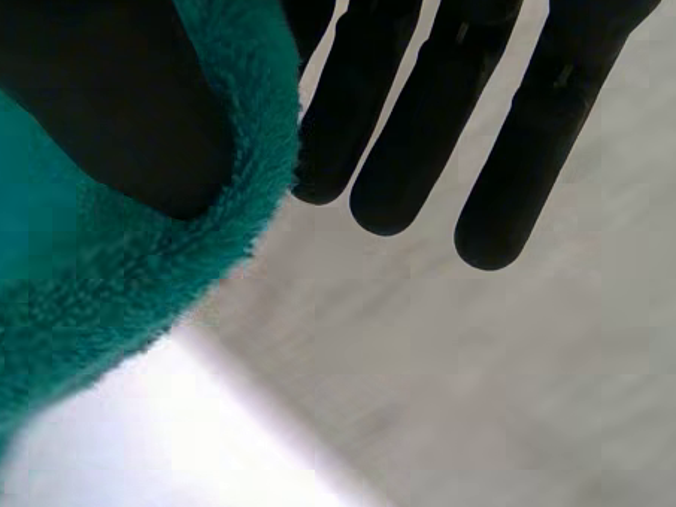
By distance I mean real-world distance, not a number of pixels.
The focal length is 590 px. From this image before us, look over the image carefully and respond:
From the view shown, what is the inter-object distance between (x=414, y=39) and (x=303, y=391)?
38.3 centimetres

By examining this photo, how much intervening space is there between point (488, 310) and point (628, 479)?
0.19 meters

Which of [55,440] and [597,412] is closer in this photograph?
[55,440]

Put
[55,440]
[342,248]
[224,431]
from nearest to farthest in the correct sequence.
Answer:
[55,440], [224,431], [342,248]

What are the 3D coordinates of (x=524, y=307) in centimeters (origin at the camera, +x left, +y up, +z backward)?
(-17.5, -5.1, -56.1)

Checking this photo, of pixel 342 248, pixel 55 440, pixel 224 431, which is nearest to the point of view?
pixel 55 440

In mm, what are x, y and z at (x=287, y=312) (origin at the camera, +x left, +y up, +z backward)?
(55, -63, -635)

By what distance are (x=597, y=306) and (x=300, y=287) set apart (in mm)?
289

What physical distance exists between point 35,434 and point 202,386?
0.20 metres

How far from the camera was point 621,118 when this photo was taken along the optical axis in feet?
1.77

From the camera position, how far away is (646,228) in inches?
20.91

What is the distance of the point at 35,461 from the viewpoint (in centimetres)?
35.1

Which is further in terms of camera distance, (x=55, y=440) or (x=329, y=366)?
(x=329, y=366)

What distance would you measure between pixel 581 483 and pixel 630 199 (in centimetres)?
26.1

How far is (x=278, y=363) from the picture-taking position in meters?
0.64

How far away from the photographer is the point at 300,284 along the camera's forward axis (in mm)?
631

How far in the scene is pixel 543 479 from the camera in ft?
1.81

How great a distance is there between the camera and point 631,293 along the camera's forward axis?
0.53 meters

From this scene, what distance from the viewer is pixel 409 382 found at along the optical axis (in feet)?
1.94

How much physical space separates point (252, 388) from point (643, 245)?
40.6cm

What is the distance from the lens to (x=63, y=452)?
14.58 inches

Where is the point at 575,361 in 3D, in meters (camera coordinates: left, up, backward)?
(-0.216, -0.099, -0.546)
